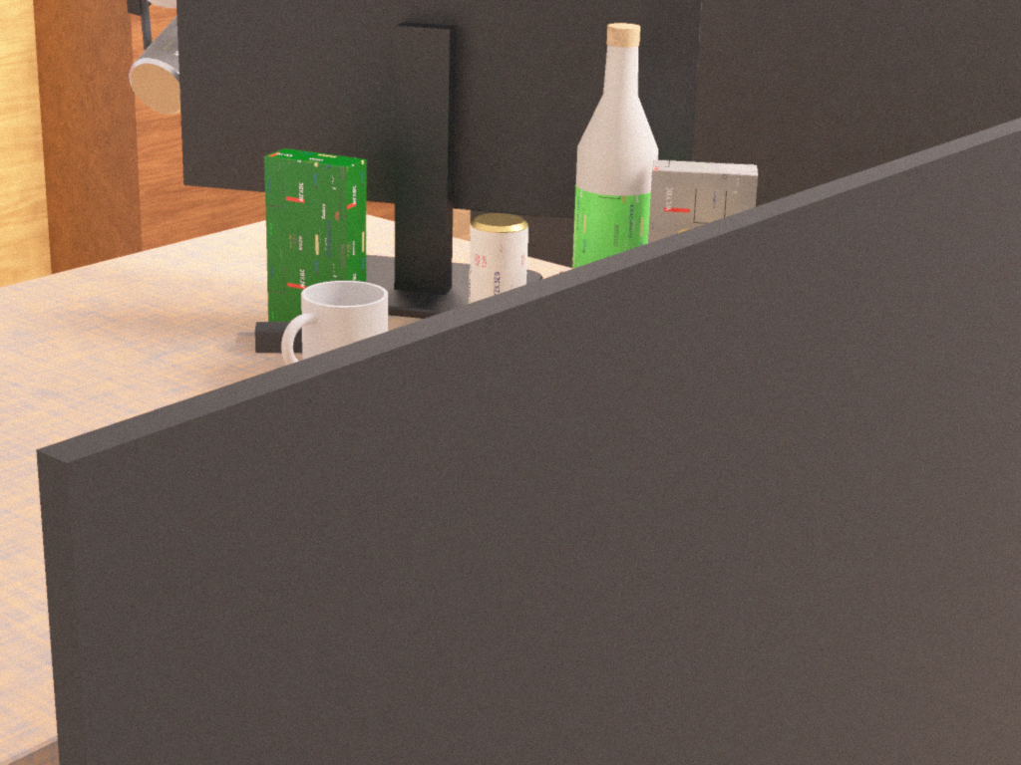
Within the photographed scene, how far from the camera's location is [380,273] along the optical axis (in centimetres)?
186.2

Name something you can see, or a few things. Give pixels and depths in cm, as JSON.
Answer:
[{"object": "box", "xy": [312, 225], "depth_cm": 166.2}, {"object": "plug", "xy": [269, 338], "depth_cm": 164.1}]

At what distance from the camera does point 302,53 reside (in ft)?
5.819

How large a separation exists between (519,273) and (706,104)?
58.9cm

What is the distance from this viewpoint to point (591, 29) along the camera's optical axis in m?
1.699

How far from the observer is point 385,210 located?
3991 millimetres

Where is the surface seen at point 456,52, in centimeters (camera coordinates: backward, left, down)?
(-173.7, 5.4, -32.7)

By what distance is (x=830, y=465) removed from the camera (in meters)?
1.227

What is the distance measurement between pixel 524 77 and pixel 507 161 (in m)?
0.088

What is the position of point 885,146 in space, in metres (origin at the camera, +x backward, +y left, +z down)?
(-1.961, -0.419, -0.263)

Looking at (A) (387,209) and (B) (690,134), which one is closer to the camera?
(B) (690,134)

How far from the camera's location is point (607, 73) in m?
1.629

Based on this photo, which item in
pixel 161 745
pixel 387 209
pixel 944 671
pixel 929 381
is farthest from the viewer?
pixel 387 209

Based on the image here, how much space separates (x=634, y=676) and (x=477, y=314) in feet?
1.019

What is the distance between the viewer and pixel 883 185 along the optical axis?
3.887 ft

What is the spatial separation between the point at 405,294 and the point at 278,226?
17.4 centimetres

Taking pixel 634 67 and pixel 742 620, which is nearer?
pixel 742 620

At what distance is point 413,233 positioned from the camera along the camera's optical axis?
1.784m
